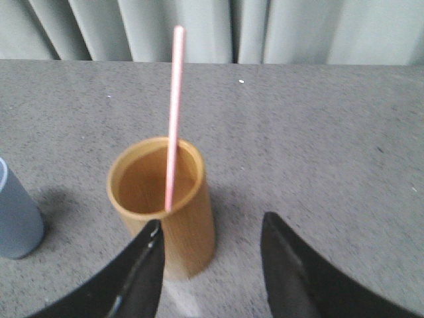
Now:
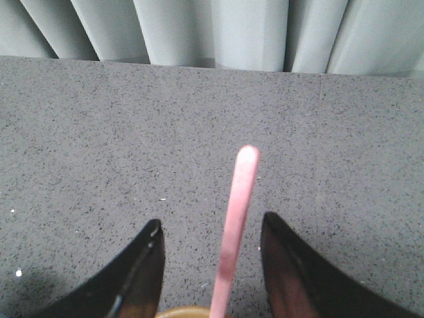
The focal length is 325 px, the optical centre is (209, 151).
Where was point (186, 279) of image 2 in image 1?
hidden
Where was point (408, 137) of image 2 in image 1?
[314, 96]
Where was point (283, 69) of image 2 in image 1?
[231, 62]
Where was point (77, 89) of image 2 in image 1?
[77, 78]
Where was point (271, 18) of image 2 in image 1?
[218, 21]
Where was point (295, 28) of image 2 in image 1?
[237, 30]
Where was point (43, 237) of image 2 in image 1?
[55, 168]
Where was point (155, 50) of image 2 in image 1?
[137, 49]
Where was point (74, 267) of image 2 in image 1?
[80, 183]
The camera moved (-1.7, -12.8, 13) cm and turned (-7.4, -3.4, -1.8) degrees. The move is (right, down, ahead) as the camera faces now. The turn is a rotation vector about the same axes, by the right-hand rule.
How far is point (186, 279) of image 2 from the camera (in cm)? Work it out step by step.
Match in image 1: hidden, so can't triangulate
Estimated depth: about 29.1 cm
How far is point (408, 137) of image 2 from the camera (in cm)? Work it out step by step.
Match in image 1: (314, 96)
Lens distortion: small
With the camera's turn undone = (314, 96) rotated by (7.4, 3.4, 1.8) degrees = (342, 54)
Shift in y = 54 - 137 = -83 px
Pixels from centre = 54 - 151 = -97 px
Depth = (focal length * move down - pixels from centre * move ahead) / shift = (325 * (-12.8) - (-97) * 13) / (-83) = (-4160 - (-1261)) / (-83) = -2899 / (-83) = 34.9 cm
